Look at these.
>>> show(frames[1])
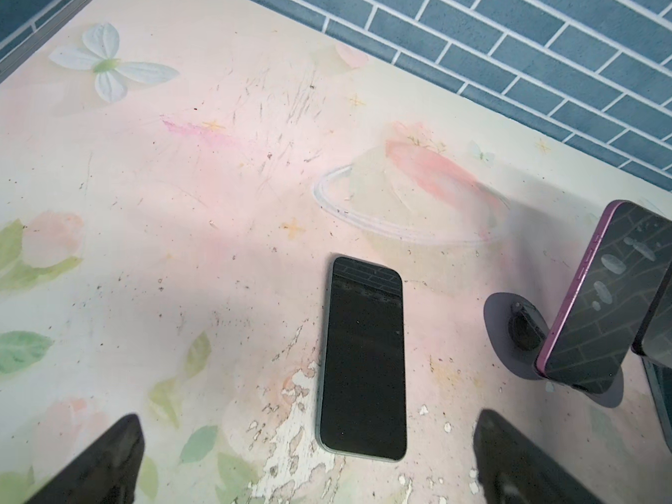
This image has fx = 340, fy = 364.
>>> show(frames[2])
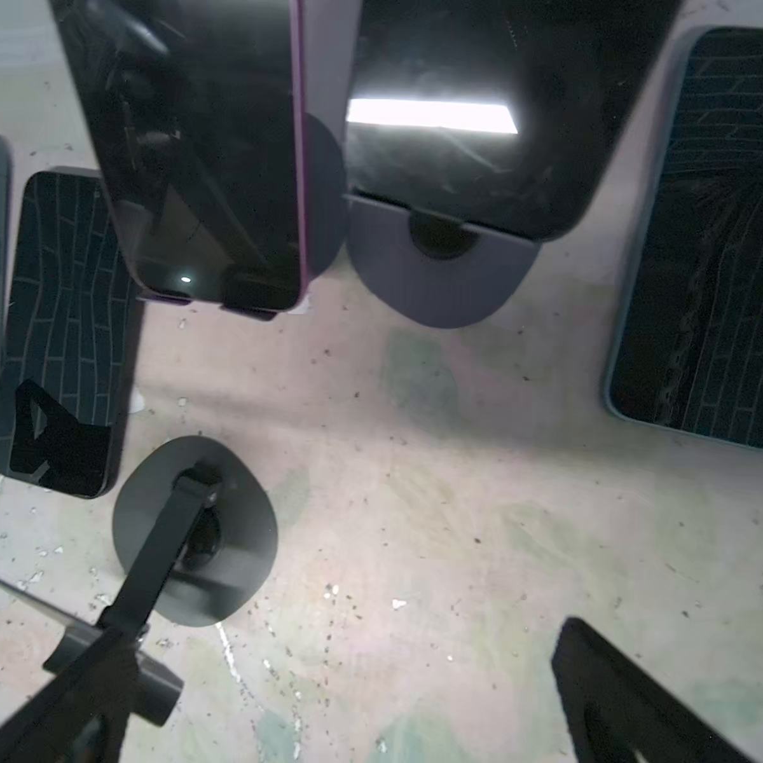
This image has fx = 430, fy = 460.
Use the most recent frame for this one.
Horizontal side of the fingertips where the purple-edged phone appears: left
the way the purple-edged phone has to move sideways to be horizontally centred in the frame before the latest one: left.
